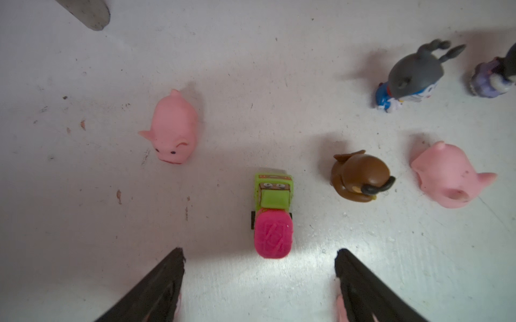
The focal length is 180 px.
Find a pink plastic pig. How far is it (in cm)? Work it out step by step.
Location: (174, 129)
Endpoints: (154, 147), (195, 110)
Apparent size = sqrt((195 - 154)^2 + (147 - 110)^2) = 55 px
True size: about 3.8 cm
Depth = focal length * true size / apparent size = 180 * 3.8 / 55 = 12.4 cm
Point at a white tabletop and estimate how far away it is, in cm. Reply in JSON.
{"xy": [83, 223], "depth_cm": 14.4}
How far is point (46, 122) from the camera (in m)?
0.15
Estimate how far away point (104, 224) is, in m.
0.14
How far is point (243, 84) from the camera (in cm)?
15.2
